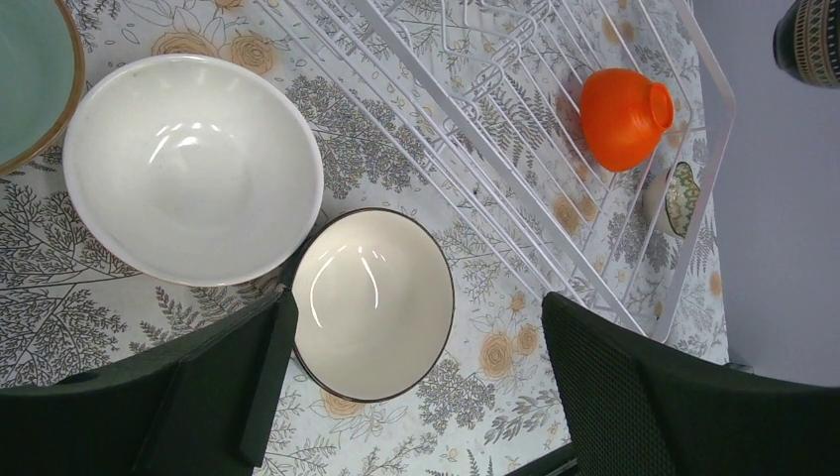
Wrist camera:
- For the longest reach from an image edge to the blue glazed bowl at [42, 55], should the arm enter from the left or right edge? Format: JSON
- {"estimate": "right"}
- Sharing only one half of the picture, right or left, which half would mostly leave out the white bowl at [193, 169]? Format: JSON
- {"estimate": "right"}
